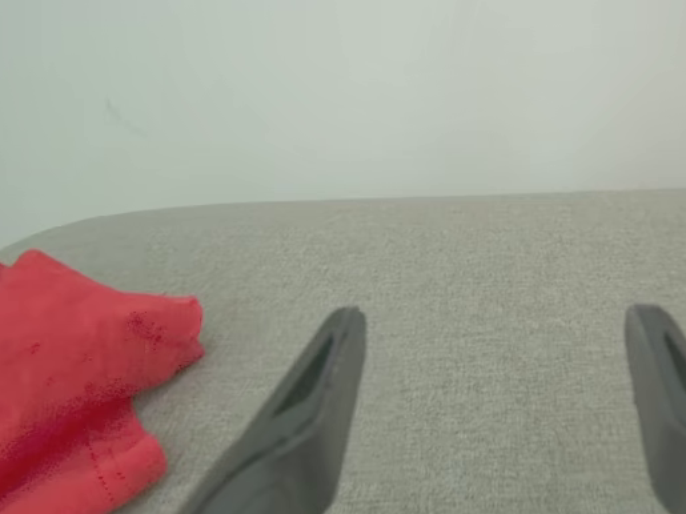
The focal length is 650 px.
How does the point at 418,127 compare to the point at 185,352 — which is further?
the point at 418,127

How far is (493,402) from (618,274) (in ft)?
0.355

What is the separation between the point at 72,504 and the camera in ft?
0.713

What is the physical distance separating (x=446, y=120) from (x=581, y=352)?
35.7 centimetres

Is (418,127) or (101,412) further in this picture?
(418,127)

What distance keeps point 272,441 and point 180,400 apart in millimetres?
202

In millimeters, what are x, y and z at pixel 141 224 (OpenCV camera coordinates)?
(-127, -20, 461)

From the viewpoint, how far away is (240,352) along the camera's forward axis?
0.295 meters

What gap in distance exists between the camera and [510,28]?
0.529 m

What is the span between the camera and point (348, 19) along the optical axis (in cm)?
55.2

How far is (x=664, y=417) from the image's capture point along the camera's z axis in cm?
8.2

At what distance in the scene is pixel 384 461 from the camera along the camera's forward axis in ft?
0.731

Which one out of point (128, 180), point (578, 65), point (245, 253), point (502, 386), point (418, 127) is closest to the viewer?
point (502, 386)

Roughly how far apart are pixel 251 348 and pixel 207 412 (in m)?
0.040

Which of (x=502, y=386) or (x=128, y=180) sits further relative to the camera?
(x=128, y=180)

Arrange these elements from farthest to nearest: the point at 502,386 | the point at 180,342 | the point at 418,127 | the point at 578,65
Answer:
the point at 418,127
the point at 578,65
the point at 180,342
the point at 502,386

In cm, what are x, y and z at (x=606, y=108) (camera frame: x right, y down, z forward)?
(22.5, -13.0, 53.9)

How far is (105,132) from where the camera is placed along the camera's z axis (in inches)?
25.09

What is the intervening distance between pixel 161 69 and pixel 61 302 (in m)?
0.386

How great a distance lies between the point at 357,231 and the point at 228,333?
11.0 cm

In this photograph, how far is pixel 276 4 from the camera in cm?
56.0

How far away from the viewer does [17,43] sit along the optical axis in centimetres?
61.6

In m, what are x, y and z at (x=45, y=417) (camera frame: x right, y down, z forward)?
(-0.097, 0.054, 0.234)
